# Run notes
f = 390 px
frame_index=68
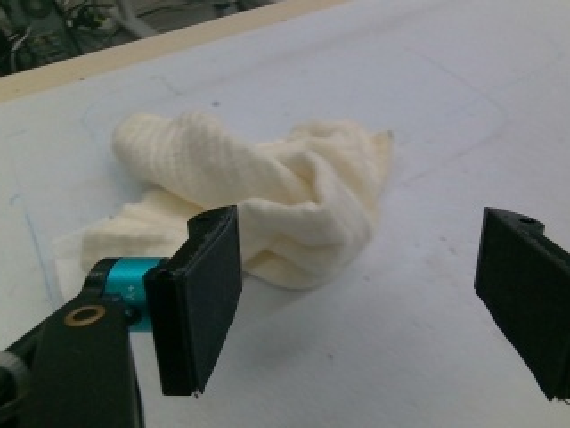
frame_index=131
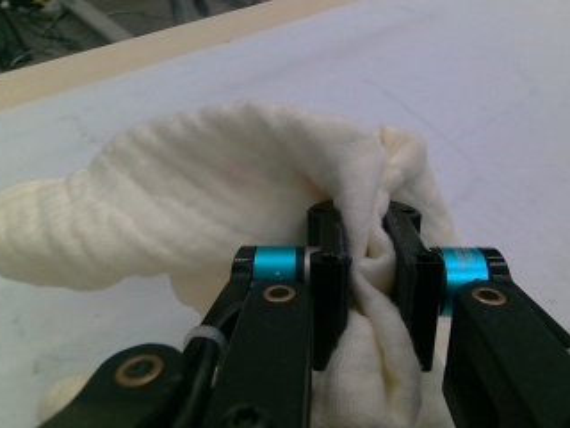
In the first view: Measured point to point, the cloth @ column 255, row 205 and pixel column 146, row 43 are 11.1 inches apart.
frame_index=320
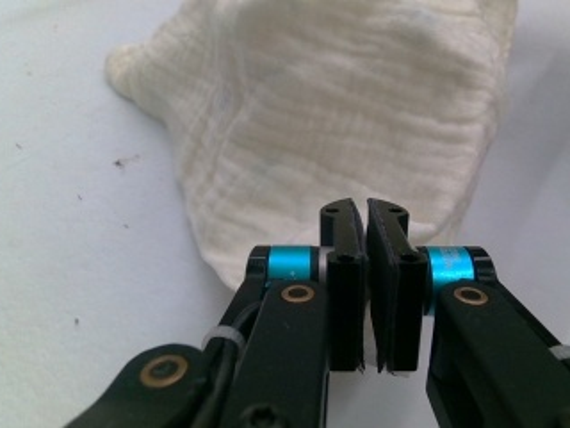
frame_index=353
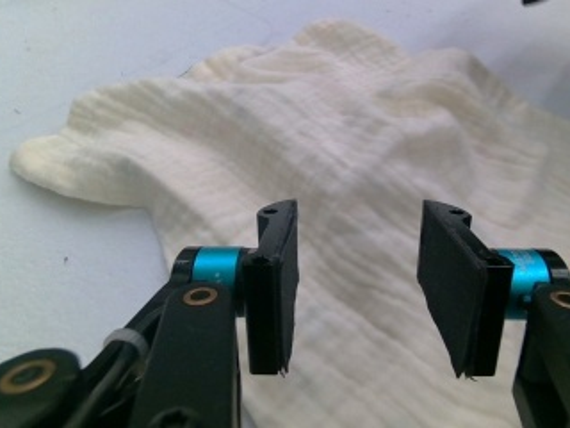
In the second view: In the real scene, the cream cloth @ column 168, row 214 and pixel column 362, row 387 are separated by 3.0 inches, point to point.
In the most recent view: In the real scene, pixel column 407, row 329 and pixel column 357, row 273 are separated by 1.3 inches, point to point.
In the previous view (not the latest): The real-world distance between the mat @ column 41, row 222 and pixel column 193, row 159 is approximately 3.0 inches.
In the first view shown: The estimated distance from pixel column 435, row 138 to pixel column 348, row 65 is 4.5 inches.
